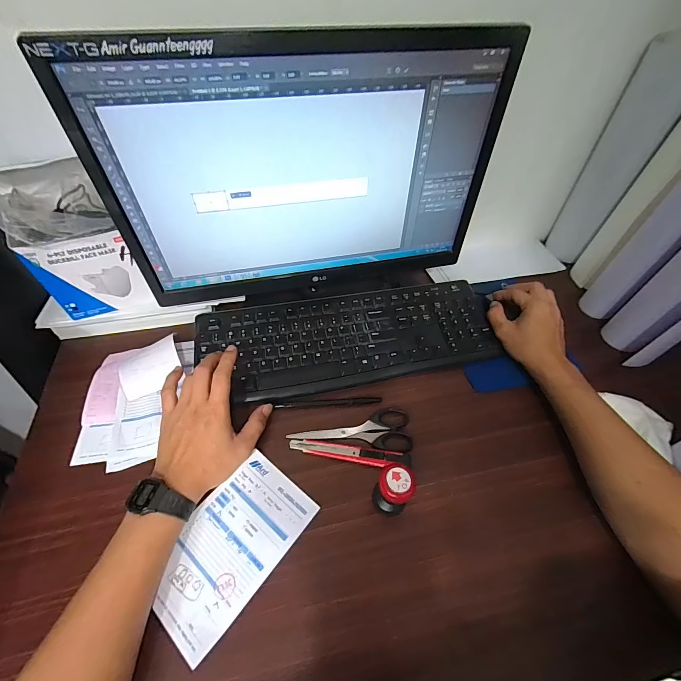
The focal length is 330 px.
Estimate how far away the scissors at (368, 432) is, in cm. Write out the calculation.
Edges: (286, 436), (411, 451)
Actual span across the line of sight ≈ 16.1 cm
Apparent span = √((411 − 286)² + (451 − 436)²) = 126 px
Distance from the camera = focal length × actual span ÷ apparent span = 330 × 16.1 ÷ 126 = 42.2 cm
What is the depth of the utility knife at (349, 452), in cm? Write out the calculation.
Edges: (289, 443), (409, 464)
Actual span across the line of sight ≈ 14.6 cm
Apparent span = √((409 − 289)² + (464 − 443)²) = 122 px
Distance from the camera = focal length × actual span ÷ apparent span = 330 × 14.6 ÷ 122 = 39.5 cm
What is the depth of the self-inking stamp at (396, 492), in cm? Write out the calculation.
Edges: (394, 464), (394, 514)
Actual span across the line of sight ≈ 5.3 cm
Apparent span = 514 − 464 = 50 px
Distance from the camera = focal length × actual span ÷ apparent span = 330 × 5.3 ÷ 50 = 35.0 cm
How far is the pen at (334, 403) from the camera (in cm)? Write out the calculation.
Edges: (273, 406), (382, 400)
Actual span across the line of sight ≈ 14.7 cm
Apparent span = √((382 − 273)² + (406 − 400)²) = 109 px
Distance from the camera = focal length × actual span ÷ apparent span = 330 × 14.7 ÷ 109 = 44.5 cm
